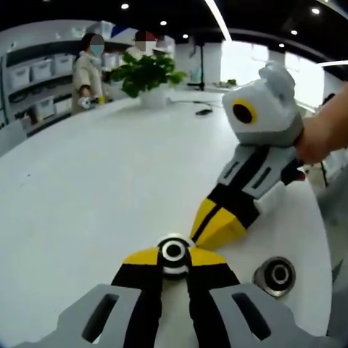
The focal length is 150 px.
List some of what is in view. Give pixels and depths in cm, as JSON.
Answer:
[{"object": "small metal wheel", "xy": [175, 250], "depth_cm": 11.6}, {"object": "potted plant", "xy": [148, 76], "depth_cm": 59.3}]

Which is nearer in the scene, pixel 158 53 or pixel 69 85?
pixel 69 85

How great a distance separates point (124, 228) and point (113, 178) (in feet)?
0.34

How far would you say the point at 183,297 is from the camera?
98 millimetres

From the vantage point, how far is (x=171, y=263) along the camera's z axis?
0.350ft

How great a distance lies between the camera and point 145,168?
261 millimetres

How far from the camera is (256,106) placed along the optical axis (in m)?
0.11

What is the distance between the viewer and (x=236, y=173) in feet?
0.50

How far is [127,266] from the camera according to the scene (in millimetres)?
77

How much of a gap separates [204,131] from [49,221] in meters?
0.41

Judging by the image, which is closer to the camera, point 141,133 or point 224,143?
point 224,143

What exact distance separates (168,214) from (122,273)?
0.11 meters

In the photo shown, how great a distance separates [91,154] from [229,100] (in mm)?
306

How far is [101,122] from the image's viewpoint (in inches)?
21.74

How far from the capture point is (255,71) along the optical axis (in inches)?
139.50

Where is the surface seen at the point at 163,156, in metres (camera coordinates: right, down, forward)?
(-0.020, -0.032, 0.291)

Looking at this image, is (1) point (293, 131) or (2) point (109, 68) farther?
(2) point (109, 68)

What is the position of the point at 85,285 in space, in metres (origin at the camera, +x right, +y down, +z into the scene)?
(-0.084, 0.105, 0.098)
